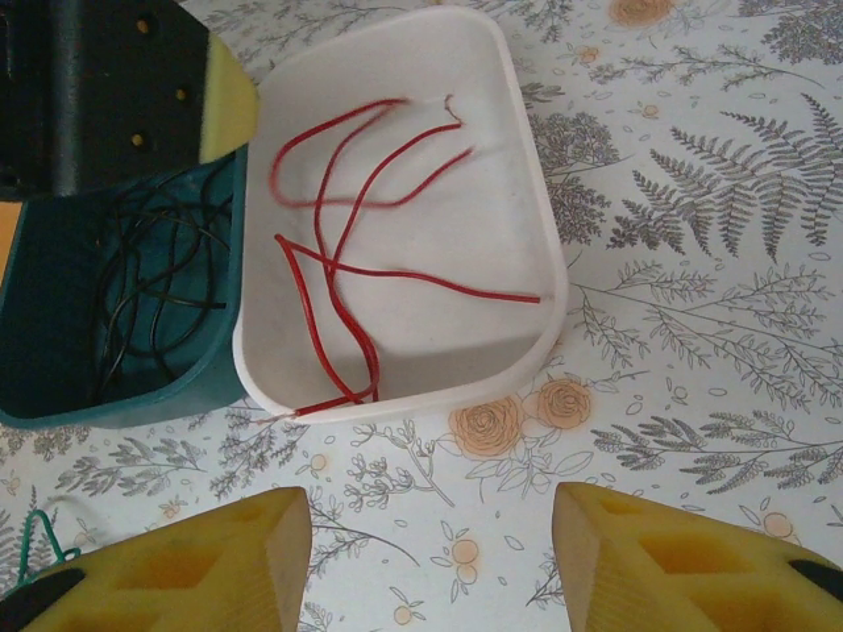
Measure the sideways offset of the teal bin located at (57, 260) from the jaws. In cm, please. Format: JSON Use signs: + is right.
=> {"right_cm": -24.7}
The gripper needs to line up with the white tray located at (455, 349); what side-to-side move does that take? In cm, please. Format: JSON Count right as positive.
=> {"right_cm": 1.7}
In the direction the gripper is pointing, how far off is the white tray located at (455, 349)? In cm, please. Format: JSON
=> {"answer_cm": 18.4}
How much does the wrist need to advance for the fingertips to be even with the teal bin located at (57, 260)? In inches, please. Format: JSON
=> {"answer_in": 10.2}
